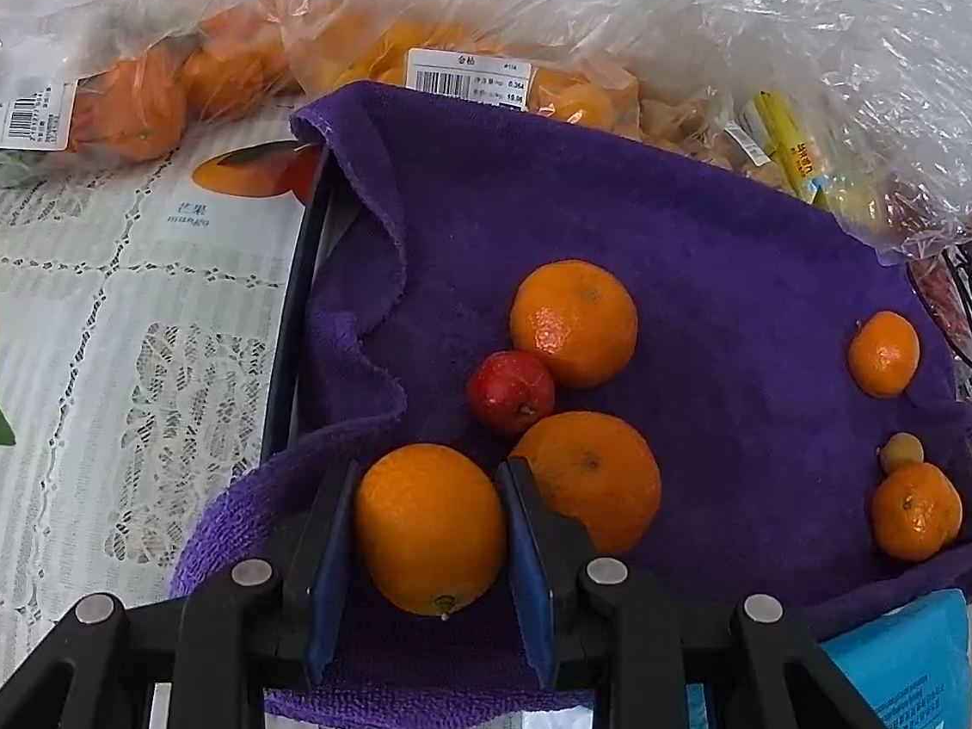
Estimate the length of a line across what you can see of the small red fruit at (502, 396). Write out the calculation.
Actual span ~ 2.4 cm
Edges: (475, 415), (546, 367)
Apparent span = sqrt((546 - 475)**2 + (415 - 367)**2) = 86 px
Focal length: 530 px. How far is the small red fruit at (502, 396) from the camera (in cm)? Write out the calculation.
Distance from the camera = focal length * actual span / apparent span = 530 * 2.4 / 86 = 14.8 cm
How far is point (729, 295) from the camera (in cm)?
22.0
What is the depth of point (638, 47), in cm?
19.3
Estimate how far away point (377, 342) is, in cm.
16.6
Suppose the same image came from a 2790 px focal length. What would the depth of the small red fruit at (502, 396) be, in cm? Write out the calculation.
Distance from the camera = focal length * actual span / apparent span = 2790 * 2.4 / 86 = 77.9 cm
